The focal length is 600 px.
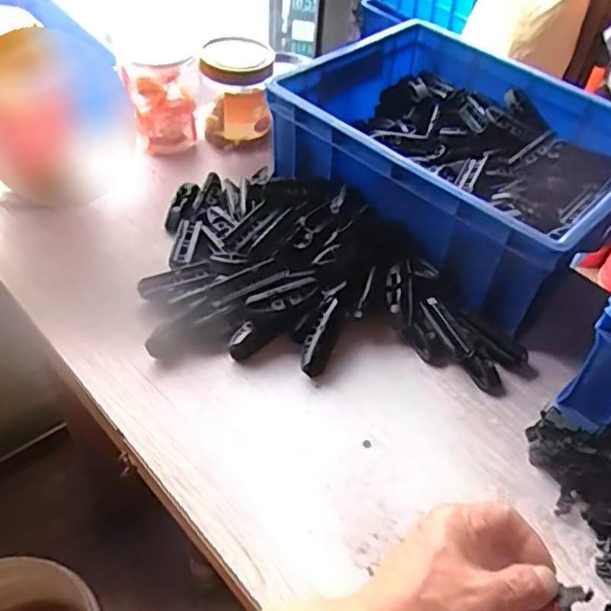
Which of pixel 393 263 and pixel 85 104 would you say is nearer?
pixel 393 263

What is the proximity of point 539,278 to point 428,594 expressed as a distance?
27.5 centimetres

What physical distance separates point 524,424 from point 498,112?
36.7cm

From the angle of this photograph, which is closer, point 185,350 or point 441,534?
point 441,534

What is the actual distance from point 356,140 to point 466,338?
0.673 ft

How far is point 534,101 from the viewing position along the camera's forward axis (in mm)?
659

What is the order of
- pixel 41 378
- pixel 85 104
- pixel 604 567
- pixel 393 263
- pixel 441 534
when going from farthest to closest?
pixel 41 378, pixel 85 104, pixel 393 263, pixel 604 567, pixel 441 534

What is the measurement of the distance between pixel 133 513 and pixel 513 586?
1040 mm

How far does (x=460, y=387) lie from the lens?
1.708ft

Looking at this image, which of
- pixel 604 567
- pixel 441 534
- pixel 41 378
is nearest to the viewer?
pixel 441 534

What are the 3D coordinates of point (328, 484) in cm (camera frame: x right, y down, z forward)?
(1.7, 13.4, 45.2)

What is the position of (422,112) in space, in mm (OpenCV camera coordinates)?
(134, -222, 689)

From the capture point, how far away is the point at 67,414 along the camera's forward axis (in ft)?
4.080

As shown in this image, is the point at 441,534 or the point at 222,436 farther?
the point at 222,436

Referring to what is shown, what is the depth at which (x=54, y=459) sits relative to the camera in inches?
49.00

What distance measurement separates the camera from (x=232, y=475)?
45.6 centimetres

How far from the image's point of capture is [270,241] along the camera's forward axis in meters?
0.560

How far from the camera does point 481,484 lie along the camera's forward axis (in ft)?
1.506

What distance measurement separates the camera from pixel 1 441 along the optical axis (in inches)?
47.85

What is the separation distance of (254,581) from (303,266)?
10.32 inches

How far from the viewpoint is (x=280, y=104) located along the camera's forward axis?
0.607 meters

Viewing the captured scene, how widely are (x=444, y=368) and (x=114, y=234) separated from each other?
13.92 inches

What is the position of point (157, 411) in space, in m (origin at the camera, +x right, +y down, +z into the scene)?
(-0.118, 0.084, 0.486)
